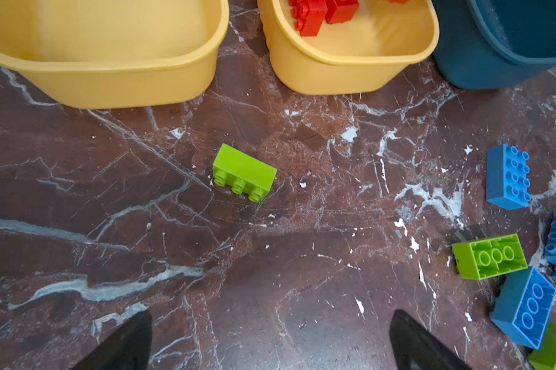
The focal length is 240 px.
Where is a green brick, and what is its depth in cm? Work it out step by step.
Position in the image: (244, 175)
Endpoints: (214, 161), (271, 188)
Size in pixels = √((271 - 214)² + (188 - 161)²) = 63 px
Real size ≈ 4.8 cm
Distance from the camera = focal length × real size / size in pixels = 240 × 4.8 / 63 = 18.3 cm
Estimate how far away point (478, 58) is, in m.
0.263
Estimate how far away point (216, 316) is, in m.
0.189
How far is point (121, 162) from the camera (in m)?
0.201
